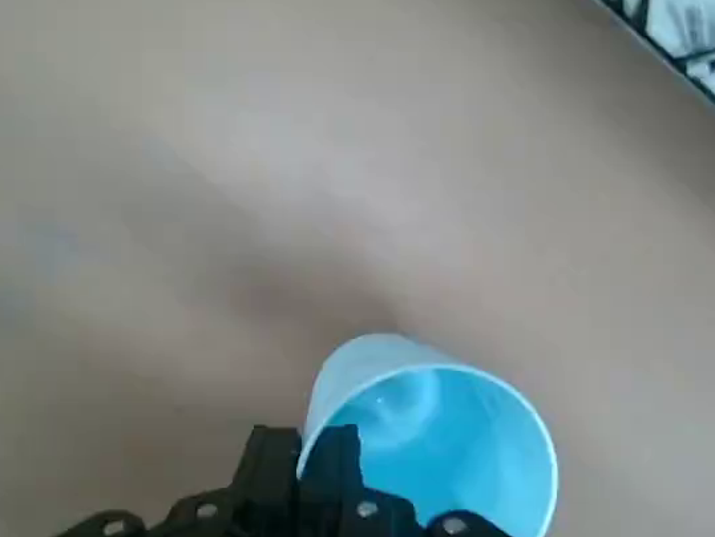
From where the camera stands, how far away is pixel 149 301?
301 millimetres

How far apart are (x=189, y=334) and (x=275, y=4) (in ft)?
0.64

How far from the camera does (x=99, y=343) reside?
0.989ft

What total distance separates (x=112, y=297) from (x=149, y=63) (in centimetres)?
13.7

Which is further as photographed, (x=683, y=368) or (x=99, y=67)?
(x=683, y=368)

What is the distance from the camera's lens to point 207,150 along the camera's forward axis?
29.5cm

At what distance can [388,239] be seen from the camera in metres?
0.30

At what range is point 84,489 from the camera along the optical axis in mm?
309

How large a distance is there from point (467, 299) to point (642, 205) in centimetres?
11.7

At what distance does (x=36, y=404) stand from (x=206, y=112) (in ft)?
0.67

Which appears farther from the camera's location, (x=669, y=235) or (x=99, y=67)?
(x=669, y=235)

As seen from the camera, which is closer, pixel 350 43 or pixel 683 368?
pixel 350 43

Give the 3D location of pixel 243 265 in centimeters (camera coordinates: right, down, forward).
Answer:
(-6.7, -0.2, 30.2)

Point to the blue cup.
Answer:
(440, 433)

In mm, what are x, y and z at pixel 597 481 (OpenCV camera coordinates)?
(152, 136, 324)

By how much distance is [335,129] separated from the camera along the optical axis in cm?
29.8

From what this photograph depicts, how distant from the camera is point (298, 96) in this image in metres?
0.29

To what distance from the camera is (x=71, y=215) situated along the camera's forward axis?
29.5 cm
